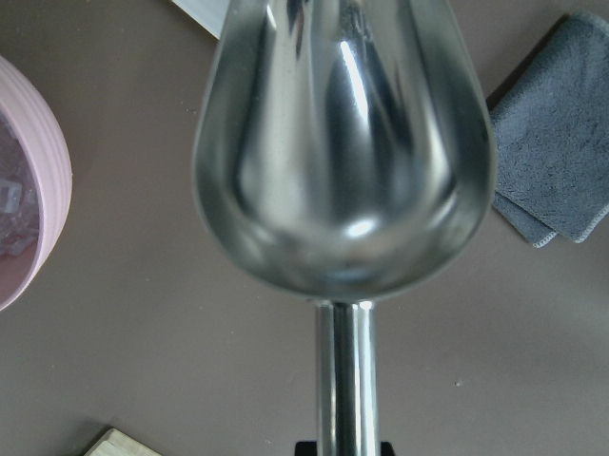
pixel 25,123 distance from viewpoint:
0.24 m.
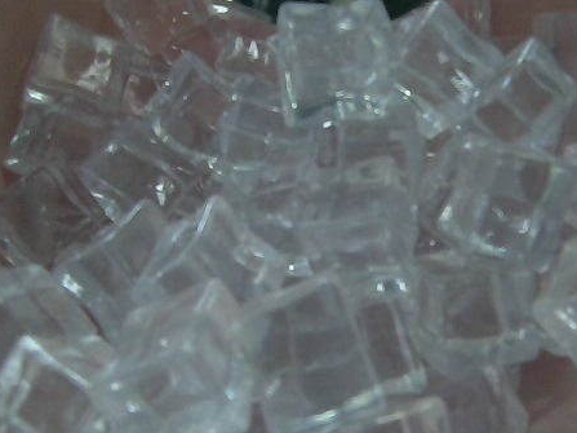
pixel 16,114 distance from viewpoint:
0.18 m.
